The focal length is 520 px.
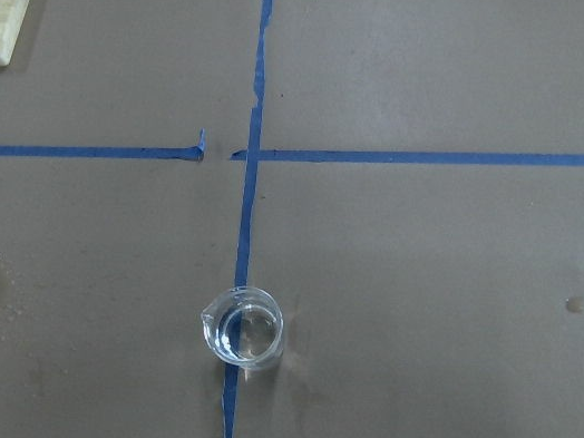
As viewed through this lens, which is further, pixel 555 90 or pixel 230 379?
pixel 555 90

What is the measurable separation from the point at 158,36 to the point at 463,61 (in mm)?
274

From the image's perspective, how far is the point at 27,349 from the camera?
387 mm

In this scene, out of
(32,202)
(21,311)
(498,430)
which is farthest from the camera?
(32,202)

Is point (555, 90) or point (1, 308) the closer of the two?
point (1, 308)

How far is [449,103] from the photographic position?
1.431 ft

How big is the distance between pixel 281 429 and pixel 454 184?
0.228m

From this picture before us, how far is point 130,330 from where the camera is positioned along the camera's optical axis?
0.387m

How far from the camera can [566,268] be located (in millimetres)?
383

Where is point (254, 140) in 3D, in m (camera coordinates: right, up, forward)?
(-0.032, 0.066, 0.436)

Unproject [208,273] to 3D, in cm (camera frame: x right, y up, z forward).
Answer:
(-6.5, -4.2, 39.8)

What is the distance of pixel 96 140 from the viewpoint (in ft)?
1.464

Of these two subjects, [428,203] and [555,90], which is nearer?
[428,203]

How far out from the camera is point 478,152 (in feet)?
1.375

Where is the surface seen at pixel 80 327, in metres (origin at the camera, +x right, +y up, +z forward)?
(-0.162, -0.083, 0.390)

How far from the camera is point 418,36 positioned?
0.461 meters

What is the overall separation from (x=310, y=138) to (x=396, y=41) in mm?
121

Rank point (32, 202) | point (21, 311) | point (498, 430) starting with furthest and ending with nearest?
1. point (32, 202)
2. point (21, 311)
3. point (498, 430)

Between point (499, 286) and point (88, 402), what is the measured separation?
313 millimetres

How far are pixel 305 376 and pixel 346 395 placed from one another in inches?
1.22

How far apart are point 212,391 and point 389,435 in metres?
0.128

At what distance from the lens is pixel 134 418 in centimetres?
36.5

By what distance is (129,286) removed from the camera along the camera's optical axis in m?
0.399
